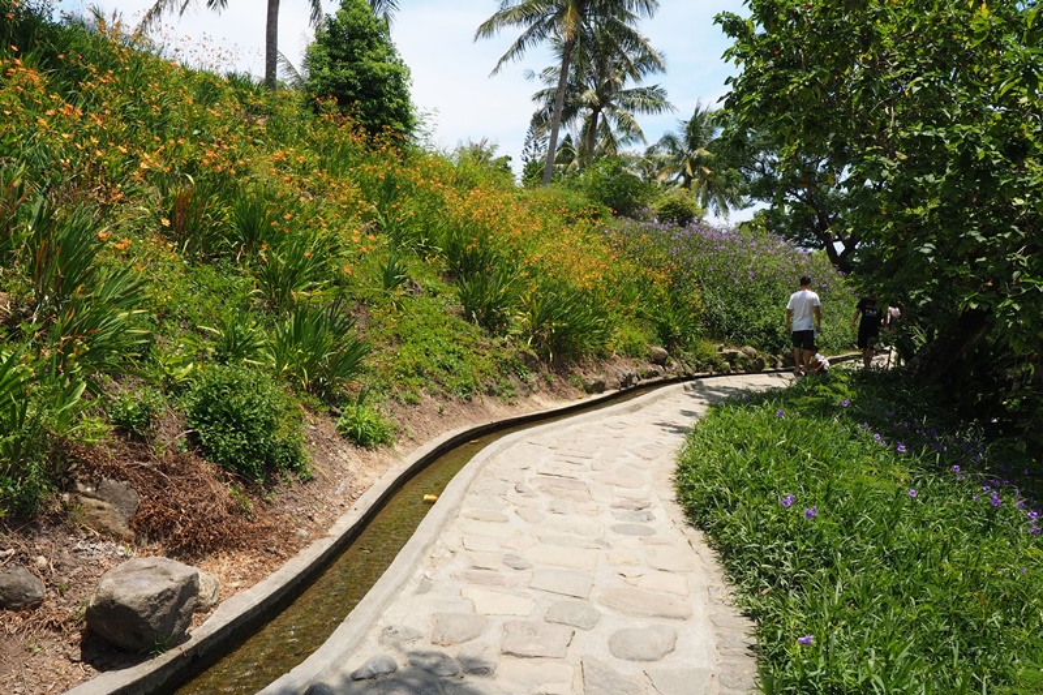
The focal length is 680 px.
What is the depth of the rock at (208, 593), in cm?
356.8
